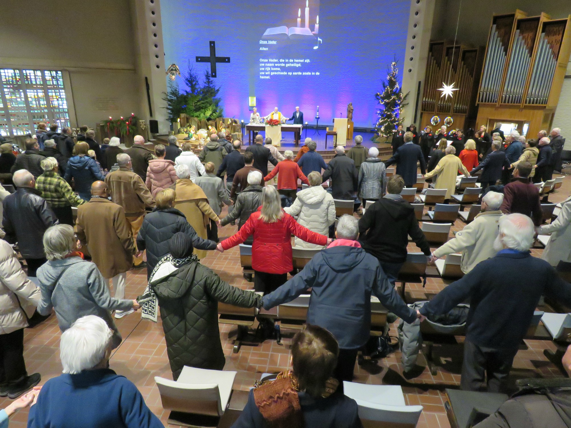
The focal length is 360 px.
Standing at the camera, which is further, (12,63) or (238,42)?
(238,42)

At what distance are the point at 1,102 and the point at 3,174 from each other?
6.73m

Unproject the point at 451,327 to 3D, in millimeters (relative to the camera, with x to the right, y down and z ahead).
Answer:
(1312, 901, 2854)

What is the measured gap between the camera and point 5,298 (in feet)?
8.73

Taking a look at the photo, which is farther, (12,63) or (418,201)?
(12,63)

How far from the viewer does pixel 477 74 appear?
13164mm

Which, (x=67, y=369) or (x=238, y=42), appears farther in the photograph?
(x=238, y=42)

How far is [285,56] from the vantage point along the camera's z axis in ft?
53.5

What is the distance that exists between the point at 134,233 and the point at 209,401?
3717 mm

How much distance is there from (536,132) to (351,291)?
40.9 feet

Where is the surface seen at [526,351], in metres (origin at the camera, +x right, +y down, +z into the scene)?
(2.38, 1.35, 3.55)

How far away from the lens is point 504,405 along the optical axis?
4.59ft

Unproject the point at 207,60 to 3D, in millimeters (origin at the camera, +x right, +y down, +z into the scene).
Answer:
(-3299, -6473, 15172)

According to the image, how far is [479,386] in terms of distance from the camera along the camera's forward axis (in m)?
2.49

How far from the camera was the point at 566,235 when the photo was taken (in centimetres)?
403

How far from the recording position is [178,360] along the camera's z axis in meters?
2.57

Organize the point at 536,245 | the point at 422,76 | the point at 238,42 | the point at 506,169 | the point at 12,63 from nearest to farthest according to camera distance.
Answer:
the point at 536,245 → the point at 506,169 → the point at 12,63 → the point at 422,76 → the point at 238,42

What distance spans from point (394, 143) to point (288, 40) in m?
8.54

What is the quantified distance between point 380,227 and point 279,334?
147 centimetres

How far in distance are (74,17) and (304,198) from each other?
520 inches

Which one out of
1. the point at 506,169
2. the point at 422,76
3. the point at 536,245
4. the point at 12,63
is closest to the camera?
the point at 536,245

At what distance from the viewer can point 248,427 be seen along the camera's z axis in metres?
1.44

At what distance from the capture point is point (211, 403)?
2188 mm
